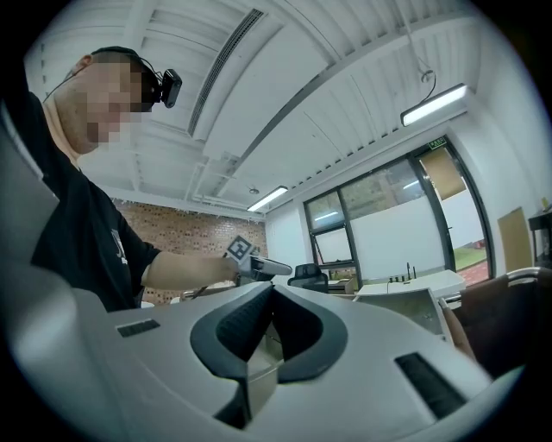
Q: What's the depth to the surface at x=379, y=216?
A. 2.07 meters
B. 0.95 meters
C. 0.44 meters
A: A
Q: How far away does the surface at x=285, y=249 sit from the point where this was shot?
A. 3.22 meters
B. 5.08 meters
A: A
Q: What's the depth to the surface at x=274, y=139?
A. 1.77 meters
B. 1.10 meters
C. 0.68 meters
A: A
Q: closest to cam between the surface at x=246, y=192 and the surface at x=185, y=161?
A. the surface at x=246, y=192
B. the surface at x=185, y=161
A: B
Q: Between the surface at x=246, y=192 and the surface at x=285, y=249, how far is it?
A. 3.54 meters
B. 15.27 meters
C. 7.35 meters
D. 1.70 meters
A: D
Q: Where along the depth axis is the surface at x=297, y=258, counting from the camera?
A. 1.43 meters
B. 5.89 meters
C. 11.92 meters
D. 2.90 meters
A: D
